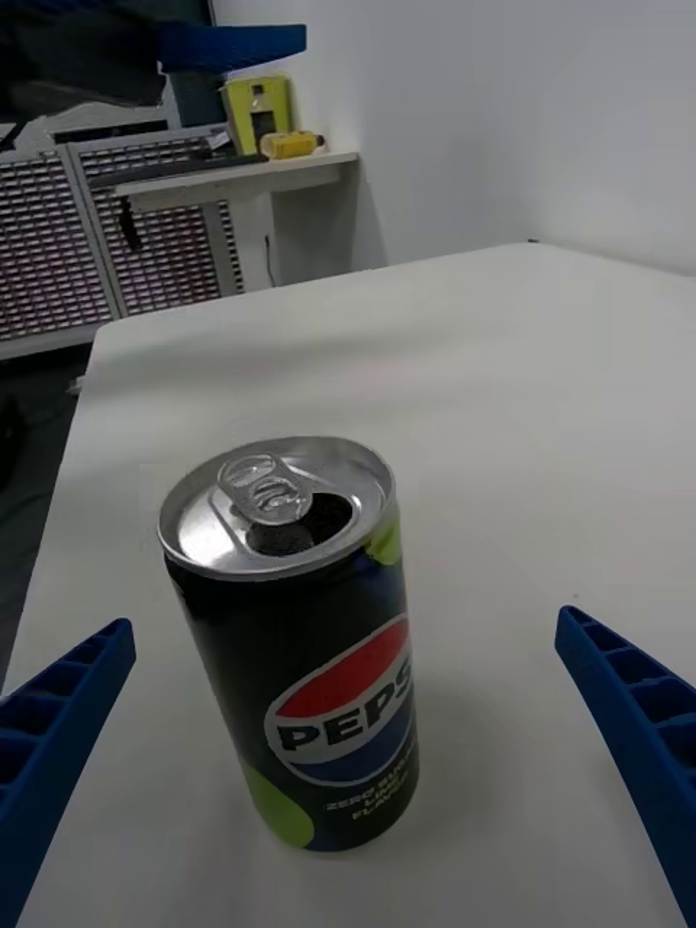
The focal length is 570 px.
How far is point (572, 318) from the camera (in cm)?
51.0
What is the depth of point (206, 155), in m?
2.235
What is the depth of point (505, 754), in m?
0.174
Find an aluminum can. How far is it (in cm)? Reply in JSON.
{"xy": [299, 653], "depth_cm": 11.3}
